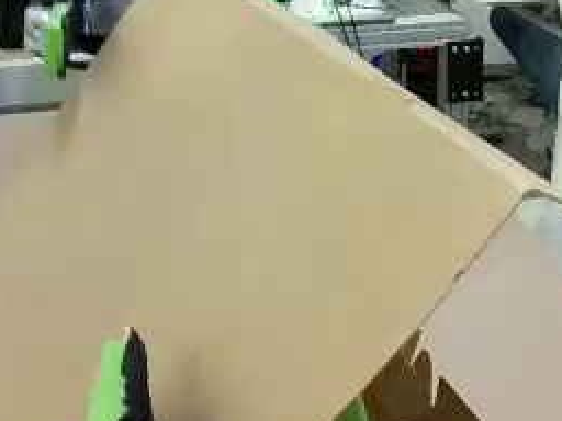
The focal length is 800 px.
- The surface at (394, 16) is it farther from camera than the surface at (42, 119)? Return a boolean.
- True
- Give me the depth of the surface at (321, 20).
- 1.71 m
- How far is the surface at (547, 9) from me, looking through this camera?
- 1.93 m
